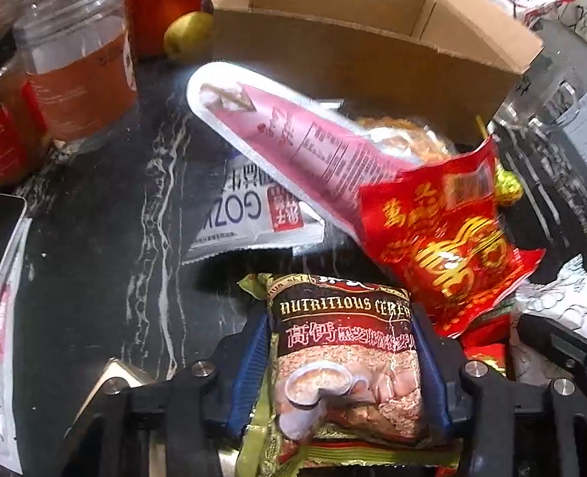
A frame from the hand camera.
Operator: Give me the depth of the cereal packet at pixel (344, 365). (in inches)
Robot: ~3 inches
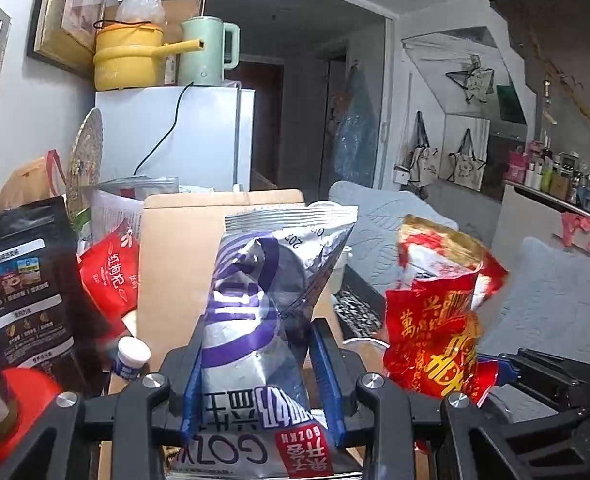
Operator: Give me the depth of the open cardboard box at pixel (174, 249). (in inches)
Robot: ~13 inches
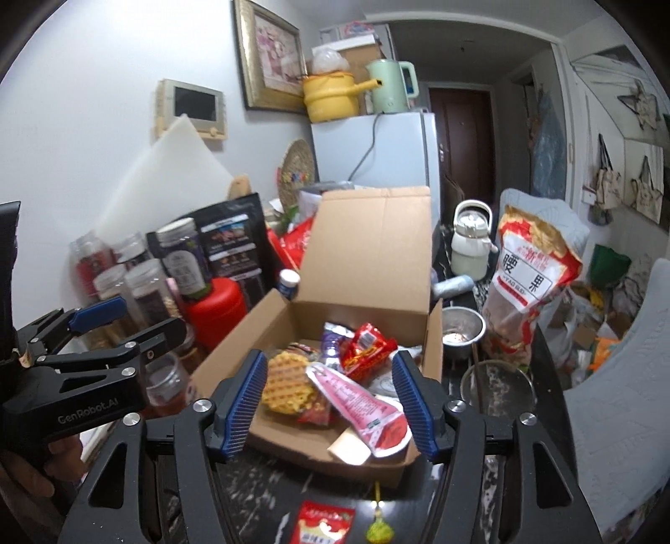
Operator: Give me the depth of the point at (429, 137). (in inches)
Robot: ~33 inches
